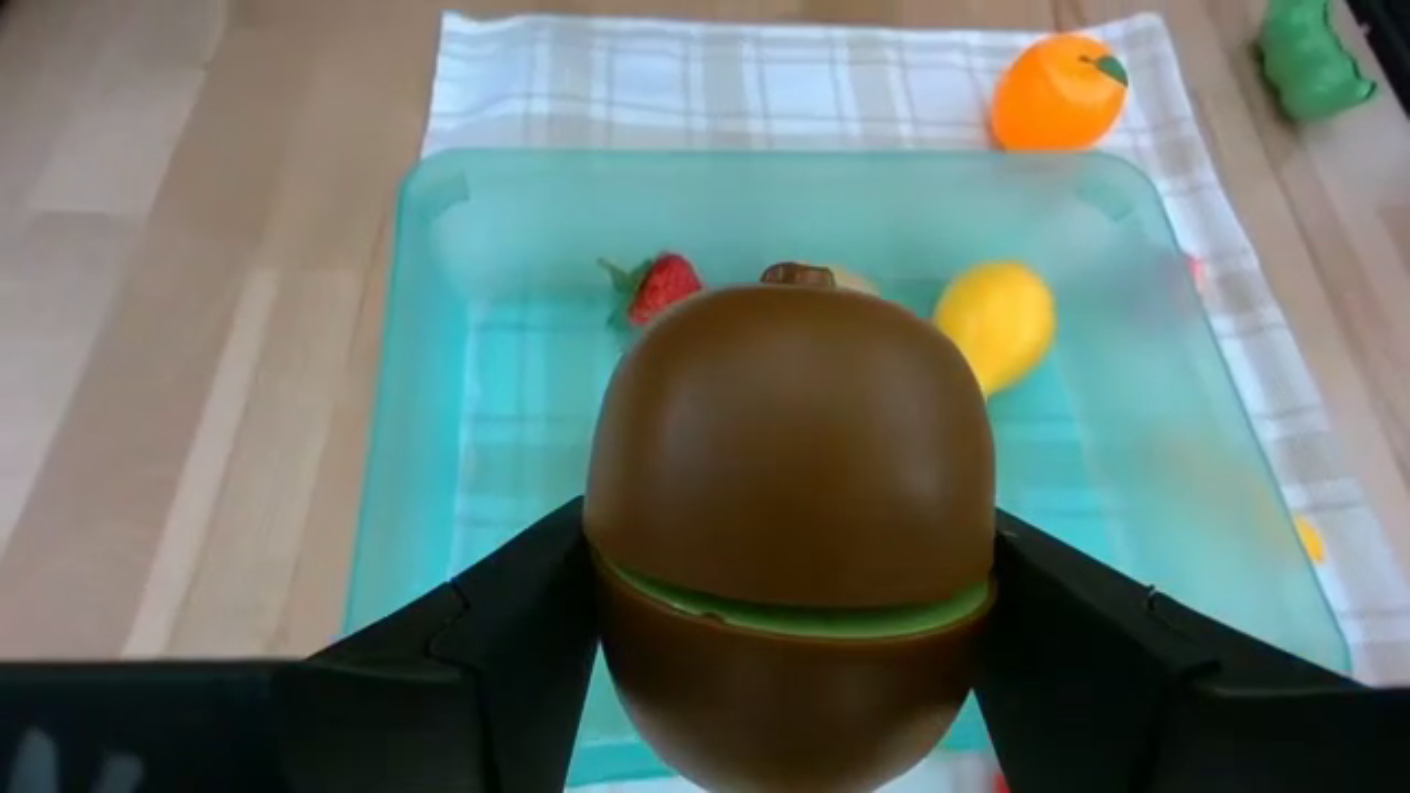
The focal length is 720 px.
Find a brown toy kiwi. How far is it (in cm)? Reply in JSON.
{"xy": [789, 503], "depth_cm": 7.1}
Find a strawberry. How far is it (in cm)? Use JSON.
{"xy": [657, 285], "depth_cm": 25.7}
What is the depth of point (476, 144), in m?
0.320
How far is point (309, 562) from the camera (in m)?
0.240
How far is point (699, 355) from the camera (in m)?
0.076
